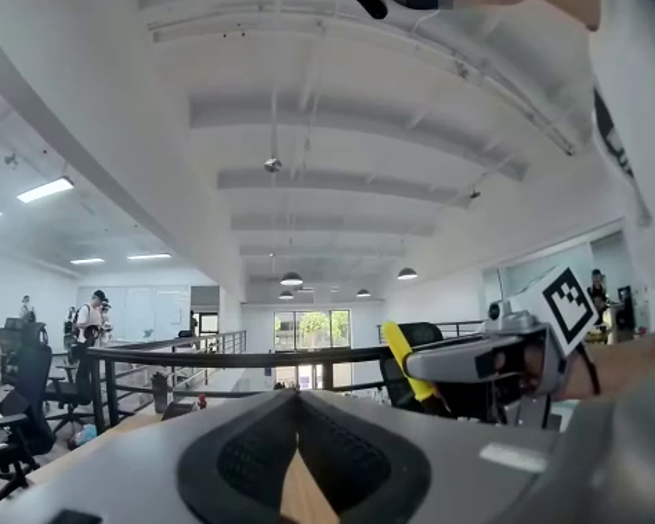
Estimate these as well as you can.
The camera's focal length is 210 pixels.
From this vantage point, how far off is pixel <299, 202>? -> 4.416 metres
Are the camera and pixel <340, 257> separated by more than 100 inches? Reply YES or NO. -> YES
